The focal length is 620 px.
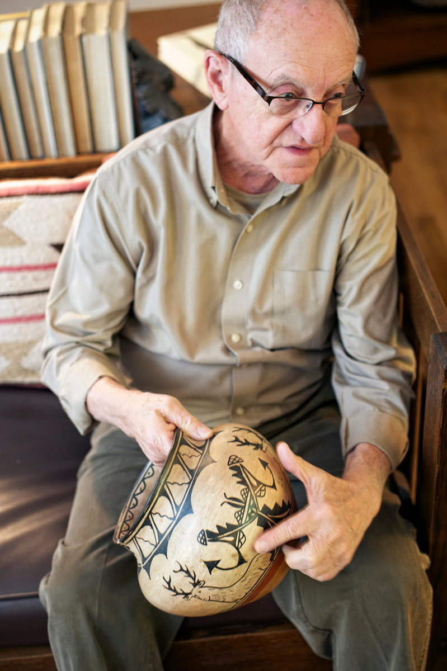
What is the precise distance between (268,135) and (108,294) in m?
0.47

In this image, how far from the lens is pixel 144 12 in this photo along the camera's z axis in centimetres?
264

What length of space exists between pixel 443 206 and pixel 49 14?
2.43 m

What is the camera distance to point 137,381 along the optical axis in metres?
1.46

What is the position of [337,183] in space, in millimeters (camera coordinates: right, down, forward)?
(237, -319, 1294)

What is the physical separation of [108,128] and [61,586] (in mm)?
1187

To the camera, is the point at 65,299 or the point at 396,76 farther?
the point at 396,76

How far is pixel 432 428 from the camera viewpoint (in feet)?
3.77

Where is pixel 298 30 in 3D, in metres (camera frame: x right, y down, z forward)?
(0.13, -0.51, 1.04)

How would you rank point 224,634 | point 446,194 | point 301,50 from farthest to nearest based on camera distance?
point 446,194 > point 224,634 > point 301,50

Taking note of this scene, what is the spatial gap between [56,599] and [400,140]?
3603 millimetres

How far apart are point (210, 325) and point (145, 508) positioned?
52 centimetres

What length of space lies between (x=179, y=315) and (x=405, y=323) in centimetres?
53

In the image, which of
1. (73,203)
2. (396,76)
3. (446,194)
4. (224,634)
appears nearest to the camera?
(224,634)

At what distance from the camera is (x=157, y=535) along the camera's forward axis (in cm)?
96

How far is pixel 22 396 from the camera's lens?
171 centimetres

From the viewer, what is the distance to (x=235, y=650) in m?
1.28

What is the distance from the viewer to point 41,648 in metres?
1.29

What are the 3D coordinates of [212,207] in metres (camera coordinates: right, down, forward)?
(-0.02, -0.27, 1.28)

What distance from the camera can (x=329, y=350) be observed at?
148cm

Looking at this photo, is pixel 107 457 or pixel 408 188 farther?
pixel 408 188

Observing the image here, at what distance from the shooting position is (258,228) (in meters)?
1.30

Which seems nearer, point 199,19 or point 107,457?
point 107,457
